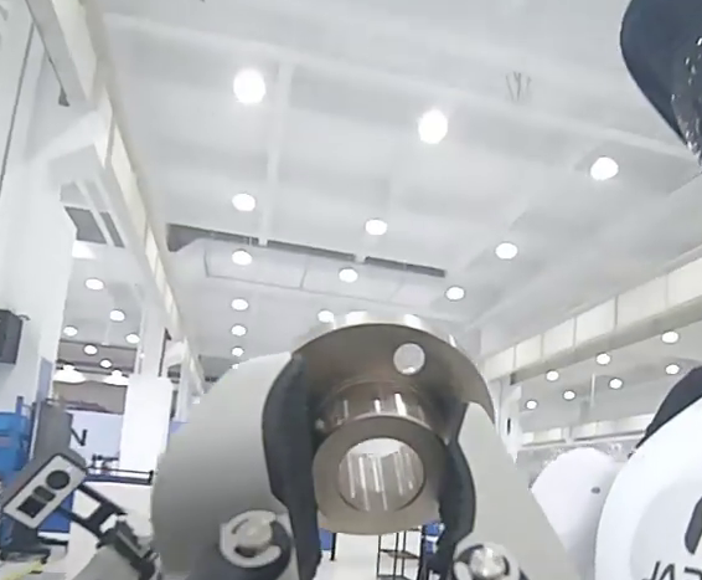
Pixel (x=664, y=263) and the hub seen at (x=367, y=465) are 8.1 m apart.
Taking depth into account, pixel (x=463, y=0) and pixel (x=342, y=380) are 5.6 m apart.
The distance from the camera to pixel (x=664, y=263) comes out to 7.3 m.
The estimated depth of pixel (x=357, y=82) from the camera is 6.0 m.
